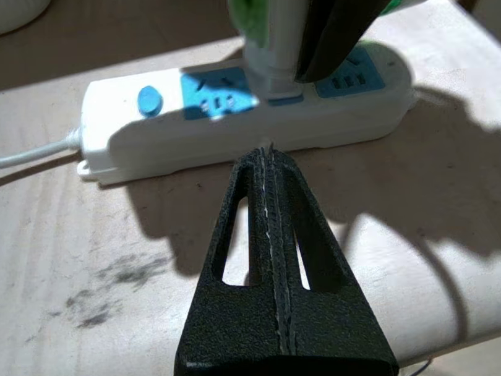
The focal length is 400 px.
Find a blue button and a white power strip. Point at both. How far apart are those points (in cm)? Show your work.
Blue button: pixel (150, 99), depth ≈ 19.1 cm
White power strip: pixel (172, 120), depth ≈ 18.6 cm
Offset in the image plane ≈ 1.5 cm
Depth offset = 19.1 − 18.6 = 0.5 cm
Straight-line distance = √(offset in the image plane² + depth offset²) = √(1.5² + 0.5²) = 1.6 cm
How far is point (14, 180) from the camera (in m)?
0.216
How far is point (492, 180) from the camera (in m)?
0.190
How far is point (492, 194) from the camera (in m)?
0.186
